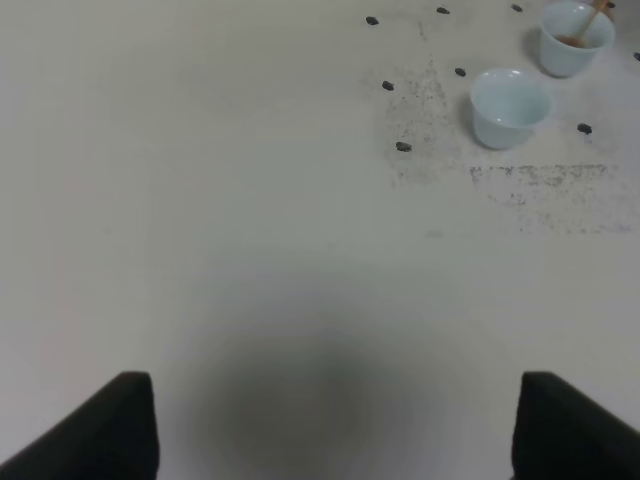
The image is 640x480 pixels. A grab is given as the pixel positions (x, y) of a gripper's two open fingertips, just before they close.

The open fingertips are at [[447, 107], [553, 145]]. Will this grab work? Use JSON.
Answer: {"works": true}

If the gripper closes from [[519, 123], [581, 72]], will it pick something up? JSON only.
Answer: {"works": false, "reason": "finger_hits_object"}

